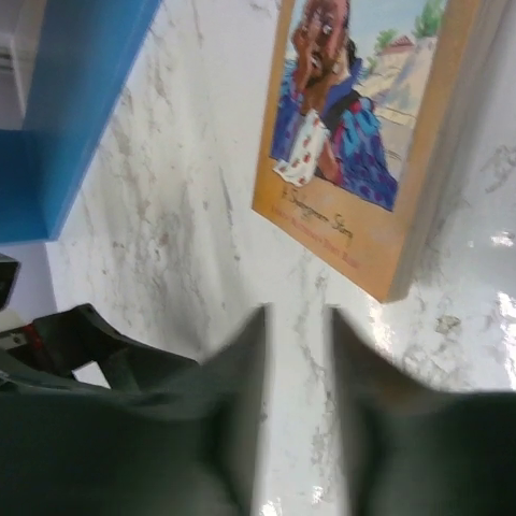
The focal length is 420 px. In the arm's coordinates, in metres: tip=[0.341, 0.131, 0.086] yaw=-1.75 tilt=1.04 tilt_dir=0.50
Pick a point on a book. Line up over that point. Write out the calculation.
Book: at (374, 77)
Spot straight below the gripper: (387, 294)
Error right in the image ≈ -0.011 m
Error up in the image ≈ 0.094 m
Image right, in the arm's axes = (cos(yaw), sin(yaw)) = (cos(-1.75), sin(-1.75)) = (-0.178, -0.984)
Image up, in the arm's axes = (-sin(yaw), cos(yaw)) = (0.984, -0.178)
Move = error right × image right + error up × image up = -0.011 × (-0.178, -0.984) + 0.094 × (0.984, -0.178) = (0.094, -0.006) m
New position = tip + move = (0.341, 0.131) + (0.094, -0.006) = (0.435, 0.125) m
Length of the move = √(0.094² + (-0.006)²) = 0.094 m
Lined up to begin with (within 0.02 m)? 0.094 ≥ 0.02, so no
